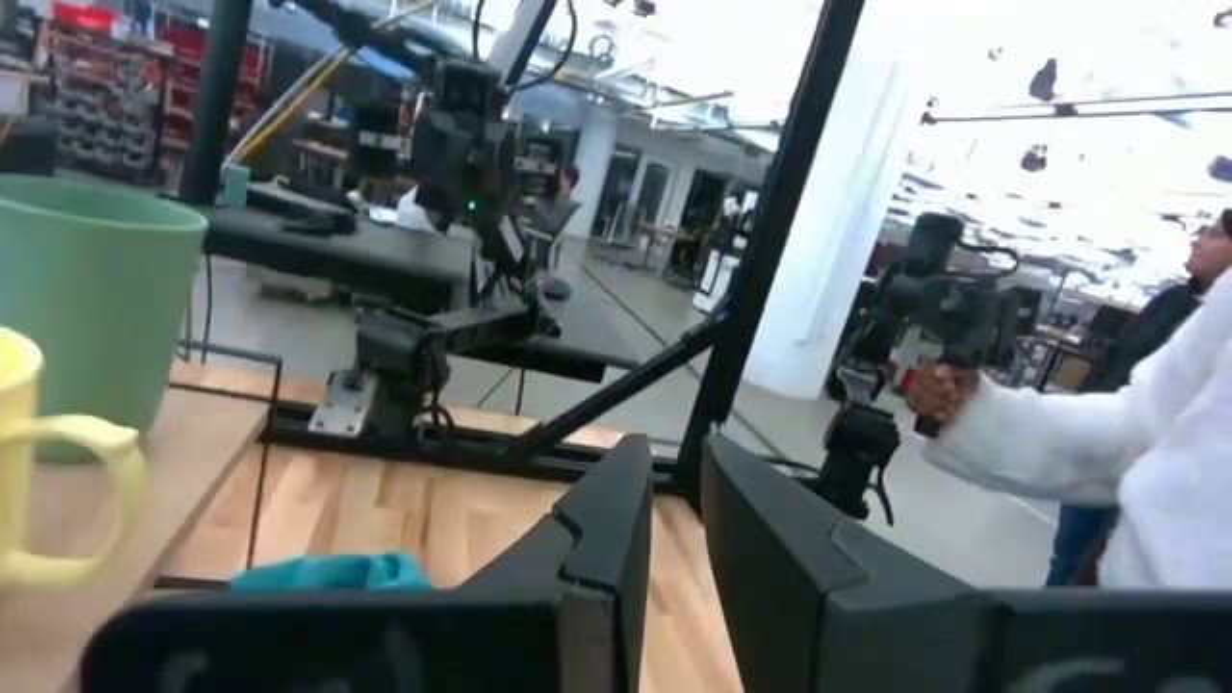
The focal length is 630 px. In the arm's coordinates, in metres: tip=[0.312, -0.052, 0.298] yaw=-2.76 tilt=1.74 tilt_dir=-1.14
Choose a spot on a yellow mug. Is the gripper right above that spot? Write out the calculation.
Yellow mug: pixel (122, 461)
Where the gripper would land: below the image
Offset right in the image ≈ -0.157 m
Offset up in the image ≈ 0.086 m
Image right, in the arm's axes = (cos(yaw), sin(yaw)) = (cos(-2.76), sin(-2.76)) = (-0.928, -0.372)
Image up, in the arm's axes = (-sin(yaw), cos(yaw)) = (0.372, -0.928)
Move = offset right × image right + offset up × image up = -0.157 × (-0.928, -0.372) + 0.086 × (0.372, -0.928) = (0.178, -0.021) m
New position = tip + move = (0.312, -0.052) + (0.178, -0.021) = (0.490, -0.073) m
Distance to move = √(0.178² + (-0.021)²) = 0.179 m
Lined up (within 0.02 m)? 0.179 ≥ 0.02, so no
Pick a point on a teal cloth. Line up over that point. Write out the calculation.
Teal cloth: pixel (387, 570)
Where the gripper would land: below the image
Offset right in the image ≈ -0.118 m
Offset up in the image ≈ 0.292 m
Image right, in the arm's axes = (cos(yaw), sin(yaw)) = (cos(-2.76), sin(-2.76)) = (-0.928, -0.372)
Image up, in the arm's axes = (-sin(yaw), cos(yaw)) = (0.372, -0.928)
Move = offset right × image right + offset up × image up = -0.118 × (-0.928, -0.372) + 0.292 × (0.372, -0.928) = (0.218, -0.227) m
New position = tip + move = (0.312, -0.052) + (0.218, -0.227) = (0.530, -0.279) m
Distance to move = √(0.218² + (-0.227)²) = 0.315 m
Lined up before moving (within 0.02 m)? 0.315 ≥ 0.02, so no
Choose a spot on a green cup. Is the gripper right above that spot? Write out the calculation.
Green cup: pixel (101, 243)
Where the gripper would land: below the image
Offset right in the image ≈ -0.239 m
Offset up in the image ≈ 0.167 m
Image right, in the arm's axes = (cos(yaw), sin(yaw)) = (cos(-2.76), sin(-2.76)) = (-0.928, -0.372)
Image up, in the arm's axes = (-sin(yaw), cos(yaw)) = (0.372, -0.928)
Move = offset right × image right + offset up × image up = -0.239 × (-0.928, -0.372) + 0.167 × (0.372, -0.928) = (0.284, -0.066) m
New position = tip + move = (0.312, -0.052) + (0.284, -0.066) = (0.596, -0.118) m
Distance to move = √(0.284² + (-0.066)²) = 0.292 m
Lined up (within 0.02 m)? 0.292 ≥ 0.02, so no
